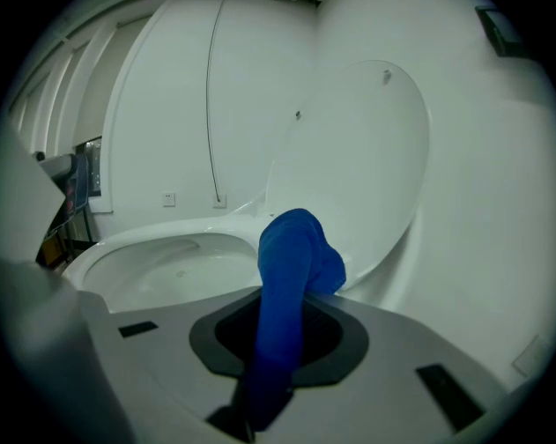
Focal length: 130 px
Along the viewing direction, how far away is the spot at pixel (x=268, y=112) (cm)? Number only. 71.4
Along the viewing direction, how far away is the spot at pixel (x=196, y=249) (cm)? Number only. 33.4
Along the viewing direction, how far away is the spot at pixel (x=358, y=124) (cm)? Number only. 17.0
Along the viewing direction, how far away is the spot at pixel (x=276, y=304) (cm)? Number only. 7.8
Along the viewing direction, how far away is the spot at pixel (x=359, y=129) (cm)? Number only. 16.9
